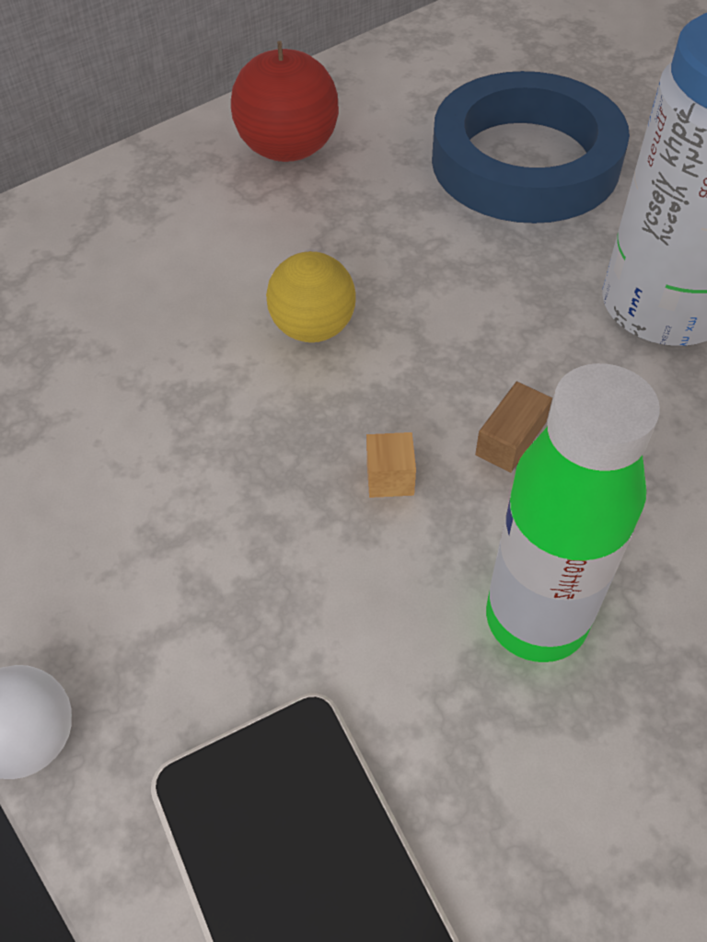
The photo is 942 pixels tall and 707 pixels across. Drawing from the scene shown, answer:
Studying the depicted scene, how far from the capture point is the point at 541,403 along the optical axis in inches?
16.43

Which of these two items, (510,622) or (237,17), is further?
(237,17)

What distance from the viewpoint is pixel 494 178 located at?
0.503 meters

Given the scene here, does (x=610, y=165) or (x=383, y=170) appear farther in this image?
(x=383, y=170)

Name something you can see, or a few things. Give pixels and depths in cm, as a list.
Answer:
- block (513, 426): 41.0 cm
- bottle (572, 512): 28.5 cm

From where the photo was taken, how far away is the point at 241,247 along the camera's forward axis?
1.672 feet

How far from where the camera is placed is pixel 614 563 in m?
0.312

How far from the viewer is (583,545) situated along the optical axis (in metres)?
0.293

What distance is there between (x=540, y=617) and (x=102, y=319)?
277 millimetres

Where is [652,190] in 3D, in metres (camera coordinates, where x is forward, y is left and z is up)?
(0.402, -0.129, 0.121)

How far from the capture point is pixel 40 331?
1.559 ft

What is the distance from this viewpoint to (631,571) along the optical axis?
390 mm

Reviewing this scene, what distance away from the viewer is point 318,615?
38.0 cm

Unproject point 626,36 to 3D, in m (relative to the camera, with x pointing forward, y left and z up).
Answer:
(0.626, -0.184, 0.293)

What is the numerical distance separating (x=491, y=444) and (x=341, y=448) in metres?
0.069

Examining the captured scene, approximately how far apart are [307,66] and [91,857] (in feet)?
1.350

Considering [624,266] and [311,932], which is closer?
[311,932]

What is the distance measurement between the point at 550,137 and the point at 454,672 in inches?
13.91
